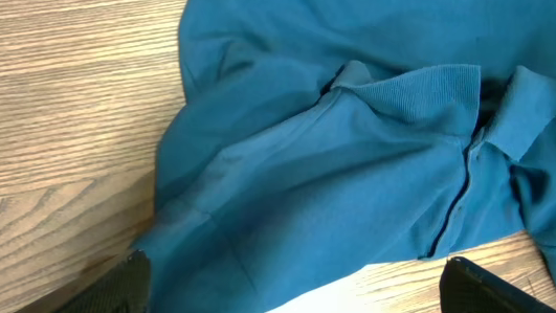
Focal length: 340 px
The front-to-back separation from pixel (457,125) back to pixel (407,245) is 46 millimetres.
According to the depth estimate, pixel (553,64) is 343 millimetres from the camera.
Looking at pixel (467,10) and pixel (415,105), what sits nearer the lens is pixel (415,105).
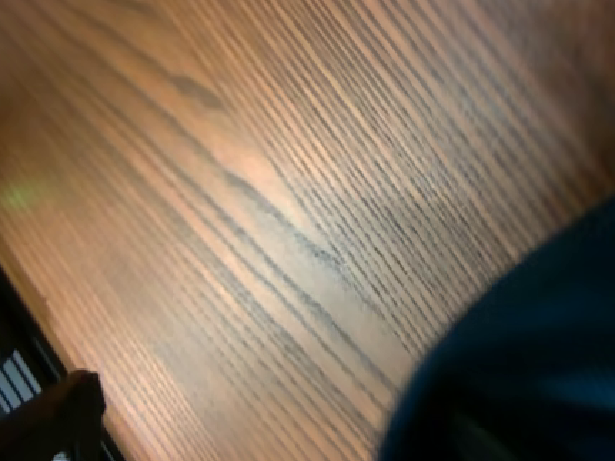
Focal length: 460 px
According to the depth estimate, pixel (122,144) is 196 millimetres from the camera.
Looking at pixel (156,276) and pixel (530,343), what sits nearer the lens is pixel (530,343).
